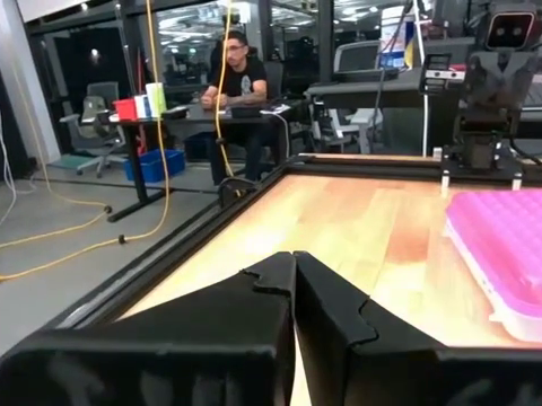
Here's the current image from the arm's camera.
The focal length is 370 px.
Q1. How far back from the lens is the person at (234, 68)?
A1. The distance between the lens and the person at (234, 68) is 2.56 m.

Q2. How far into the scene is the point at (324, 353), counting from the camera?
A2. Judging by eye, the point at (324, 353) is 0.07 m from the camera.

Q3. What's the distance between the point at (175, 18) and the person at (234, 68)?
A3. The real-world distance between the point at (175, 18) and the person at (234, 68) is approximately 1.75 m.

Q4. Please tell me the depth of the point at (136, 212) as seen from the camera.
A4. From where the picture was taken, the point at (136, 212) is about 2.92 m away.

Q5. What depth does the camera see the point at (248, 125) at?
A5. From the lens, the point at (248, 125) is about 2.23 m away.

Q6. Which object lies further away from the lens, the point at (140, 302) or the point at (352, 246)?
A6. Of the point at (140, 302) and the point at (352, 246), the one farther from the camera is the point at (352, 246).

